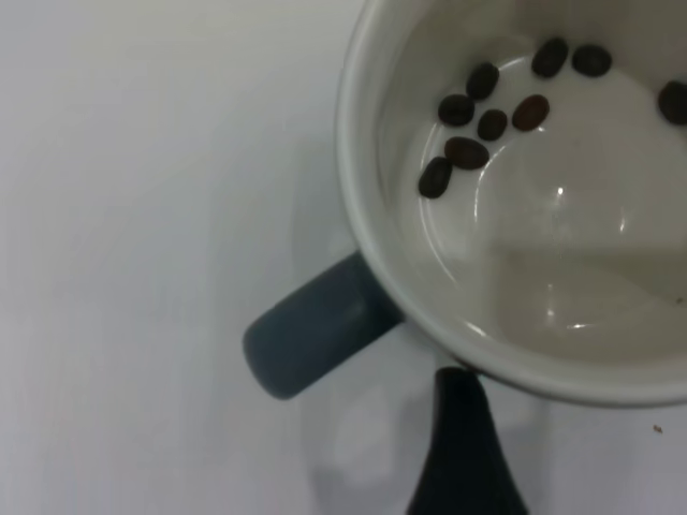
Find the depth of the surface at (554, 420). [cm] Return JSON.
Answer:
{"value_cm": 19}
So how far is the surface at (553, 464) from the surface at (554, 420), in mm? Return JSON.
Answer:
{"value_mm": 12}
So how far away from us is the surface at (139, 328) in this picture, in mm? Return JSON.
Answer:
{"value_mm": 219}
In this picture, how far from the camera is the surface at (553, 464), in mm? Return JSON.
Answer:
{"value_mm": 187}
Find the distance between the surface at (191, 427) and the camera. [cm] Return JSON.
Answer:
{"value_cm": 21}
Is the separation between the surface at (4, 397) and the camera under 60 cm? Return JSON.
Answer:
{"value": true}
